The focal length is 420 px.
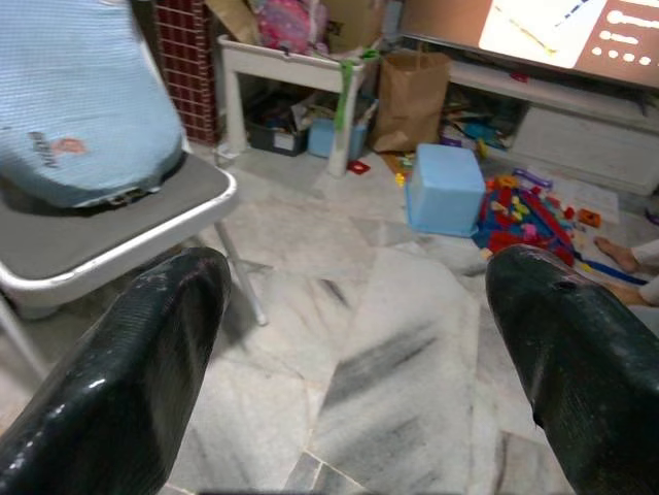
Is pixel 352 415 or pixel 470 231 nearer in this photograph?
pixel 352 415

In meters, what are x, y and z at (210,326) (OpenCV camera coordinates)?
(-0.025, 0.016, 0.088)

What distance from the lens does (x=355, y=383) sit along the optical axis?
3.155 ft

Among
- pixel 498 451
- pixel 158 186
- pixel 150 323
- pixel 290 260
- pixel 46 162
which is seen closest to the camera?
pixel 150 323

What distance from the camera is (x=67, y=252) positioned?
617mm

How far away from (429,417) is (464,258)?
0.564 m

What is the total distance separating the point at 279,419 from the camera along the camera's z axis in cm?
88.4

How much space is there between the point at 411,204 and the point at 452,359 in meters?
0.572

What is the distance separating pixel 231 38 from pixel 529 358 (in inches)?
60.19

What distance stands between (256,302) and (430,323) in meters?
0.460

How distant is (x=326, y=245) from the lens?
1.289 metres

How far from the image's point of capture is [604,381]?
6.1 centimetres

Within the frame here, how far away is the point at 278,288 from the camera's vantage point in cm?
114.6

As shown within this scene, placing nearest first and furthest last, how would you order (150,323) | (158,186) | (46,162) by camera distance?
(150,323) < (46,162) < (158,186)

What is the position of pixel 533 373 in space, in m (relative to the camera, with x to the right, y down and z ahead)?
(0.039, 0.024, 0.080)

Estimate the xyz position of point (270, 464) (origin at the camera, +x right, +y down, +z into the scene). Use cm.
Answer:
(-11.9, 42.4, 81.8)

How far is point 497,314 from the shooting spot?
9.6 cm

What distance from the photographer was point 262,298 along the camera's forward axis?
1113mm

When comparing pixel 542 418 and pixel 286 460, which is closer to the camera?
pixel 542 418

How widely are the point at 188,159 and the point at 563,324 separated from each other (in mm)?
832

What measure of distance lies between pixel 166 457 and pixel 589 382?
0.069m

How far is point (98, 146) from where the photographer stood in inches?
25.68

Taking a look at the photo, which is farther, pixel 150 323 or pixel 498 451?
pixel 498 451
